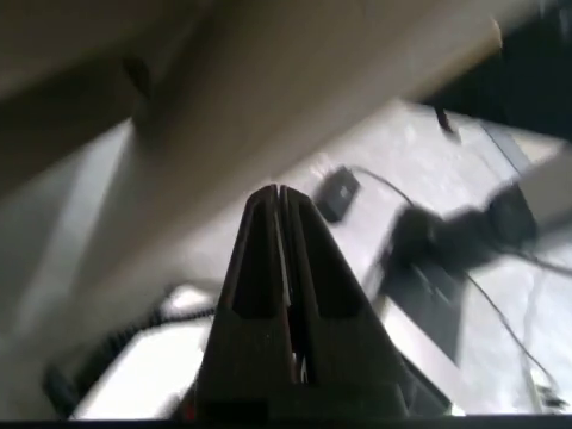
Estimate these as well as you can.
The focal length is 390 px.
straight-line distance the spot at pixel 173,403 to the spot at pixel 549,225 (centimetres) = 49
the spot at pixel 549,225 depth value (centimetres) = 45
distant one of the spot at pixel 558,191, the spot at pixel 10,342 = spot at pixel 10,342
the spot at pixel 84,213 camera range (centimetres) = 71
